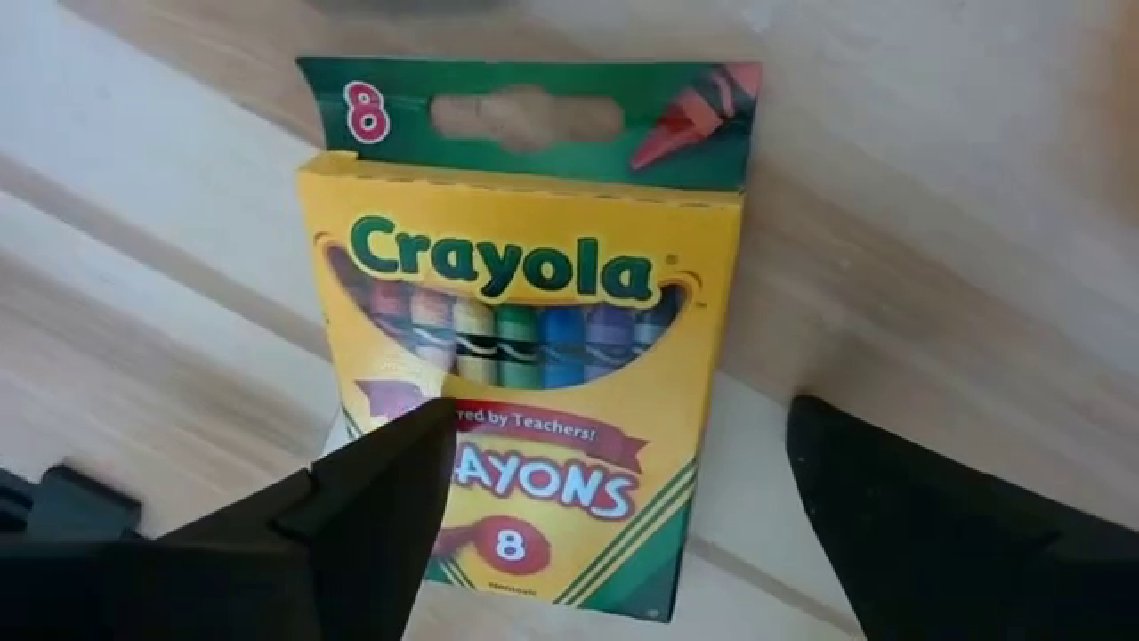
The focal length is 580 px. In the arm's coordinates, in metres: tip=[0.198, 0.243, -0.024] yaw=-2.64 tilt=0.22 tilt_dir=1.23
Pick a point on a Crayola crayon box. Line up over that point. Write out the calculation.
Crayola crayon box: pixel (533, 339)
Spot straight below the gripper: (626, 422)
Gap right in the picture ≈ -0.014 m
Gap up in the picture ≈ 0.025 m
Picture right, in the arm's axes = (cos(yaw), sin(yaw)) = (cos(-2.64), sin(-2.64)) = (-0.877, -0.481)
Picture up, in the arm's axes = (-sin(yaw), cos(yaw)) = (0.481, -0.877)
Move = gap right · picture right + gap up · picture up = -0.014 · (-0.877, -0.481) + 0.025 · (0.481, -0.877) = (0.024, -0.015) m
New position = tip + move = (0.198, 0.243) + (0.024, -0.015) = (0.222, 0.228) m
Distance to move = √(0.024² + (-0.015)²) = 0.028 m
Lined up to begin with (within 0.02 m)? 0.028 ≥ 0.02, so no
